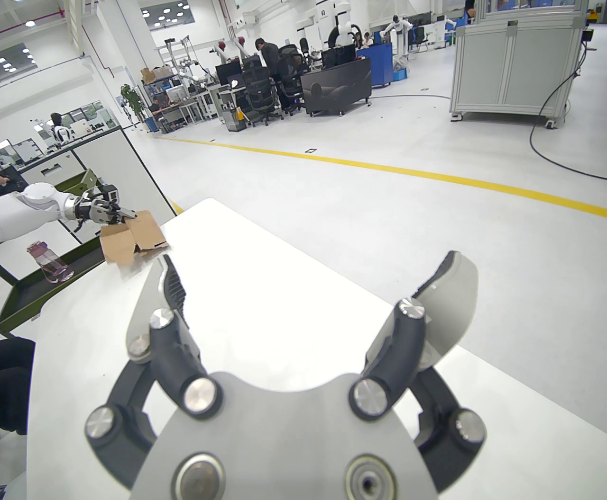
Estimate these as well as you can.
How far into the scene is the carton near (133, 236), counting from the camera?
24.3 inches
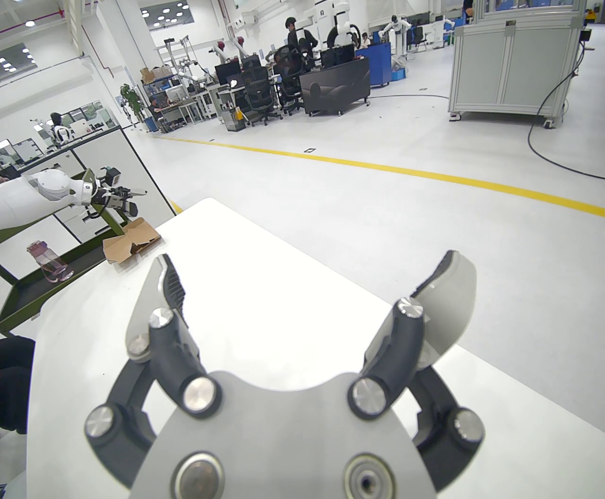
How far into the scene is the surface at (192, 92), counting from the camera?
139.4 inches
